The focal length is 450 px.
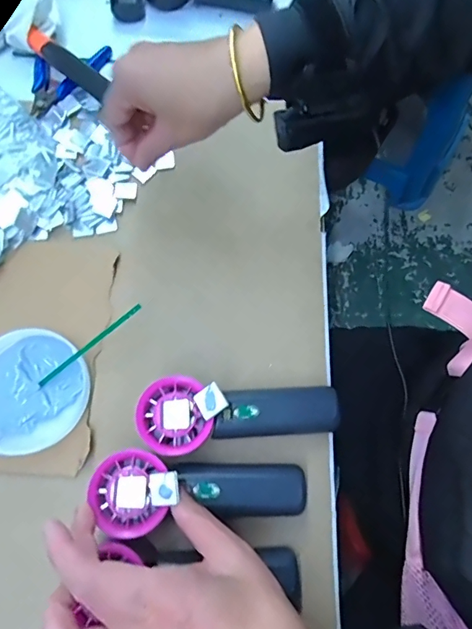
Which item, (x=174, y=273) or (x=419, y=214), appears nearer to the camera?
(x=174, y=273)

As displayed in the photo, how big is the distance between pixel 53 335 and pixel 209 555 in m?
0.222

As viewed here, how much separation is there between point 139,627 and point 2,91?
1.621 feet

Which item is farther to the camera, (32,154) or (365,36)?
(32,154)

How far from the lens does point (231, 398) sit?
356 millimetres

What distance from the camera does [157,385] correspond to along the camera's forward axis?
344 mm

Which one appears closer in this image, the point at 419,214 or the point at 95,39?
the point at 95,39

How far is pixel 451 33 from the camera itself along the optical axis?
269 millimetres

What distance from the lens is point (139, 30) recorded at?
1.710 feet

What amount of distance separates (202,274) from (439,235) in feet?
3.259

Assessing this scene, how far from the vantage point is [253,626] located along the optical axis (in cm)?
24.8

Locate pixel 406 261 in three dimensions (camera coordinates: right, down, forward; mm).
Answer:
(469, -145, 1204)

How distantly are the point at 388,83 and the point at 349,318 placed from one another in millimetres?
887

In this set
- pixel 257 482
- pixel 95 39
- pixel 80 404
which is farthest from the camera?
pixel 95 39

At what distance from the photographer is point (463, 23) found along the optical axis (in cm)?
26.3

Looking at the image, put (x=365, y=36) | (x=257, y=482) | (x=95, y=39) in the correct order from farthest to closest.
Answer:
(x=95, y=39)
(x=257, y=482)
(x=365, y=36)

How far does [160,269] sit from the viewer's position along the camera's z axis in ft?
1.439

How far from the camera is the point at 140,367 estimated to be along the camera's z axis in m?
0.413

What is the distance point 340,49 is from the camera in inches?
10.78

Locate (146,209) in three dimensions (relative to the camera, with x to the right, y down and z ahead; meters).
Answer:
(-0.091, -0.107, 0.450)

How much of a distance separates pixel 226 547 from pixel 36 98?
1.551 feet

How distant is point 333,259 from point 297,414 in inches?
36.11

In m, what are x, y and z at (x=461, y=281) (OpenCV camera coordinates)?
(0.611, -0.089, 1.185)
